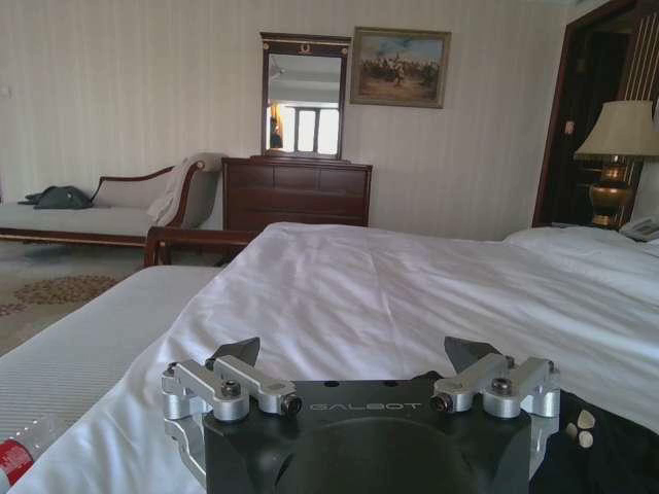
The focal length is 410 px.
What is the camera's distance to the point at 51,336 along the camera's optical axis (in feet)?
3.334

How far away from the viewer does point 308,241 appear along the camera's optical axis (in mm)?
1447

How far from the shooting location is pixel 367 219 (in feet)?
10.617

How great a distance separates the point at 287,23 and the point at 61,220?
2344mm

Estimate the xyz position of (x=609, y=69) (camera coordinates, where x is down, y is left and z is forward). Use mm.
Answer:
(-1422, -2161, 3125)

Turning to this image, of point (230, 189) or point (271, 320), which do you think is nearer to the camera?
point (271, 320)

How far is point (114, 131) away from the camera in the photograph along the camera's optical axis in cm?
349.0

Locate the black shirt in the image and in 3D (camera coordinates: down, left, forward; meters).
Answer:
(608,448), at (0.175, -0.248, 0.360)

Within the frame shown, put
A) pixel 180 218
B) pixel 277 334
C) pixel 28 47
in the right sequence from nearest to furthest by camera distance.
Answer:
pixel 277 334
pixel 180 218
pixel 28 47

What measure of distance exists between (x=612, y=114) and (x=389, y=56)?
1781 millimetres

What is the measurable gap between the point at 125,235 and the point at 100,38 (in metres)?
1.724

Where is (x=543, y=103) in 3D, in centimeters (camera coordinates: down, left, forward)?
(-128.3, -182.6, 346.4)

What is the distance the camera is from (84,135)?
137.53 inches

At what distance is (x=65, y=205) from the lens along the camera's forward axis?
3.273m

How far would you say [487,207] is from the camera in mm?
3666

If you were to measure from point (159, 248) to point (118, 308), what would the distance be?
56.4 cm

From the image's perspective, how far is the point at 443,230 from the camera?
3.712 m

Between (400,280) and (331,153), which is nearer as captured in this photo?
(400,280)
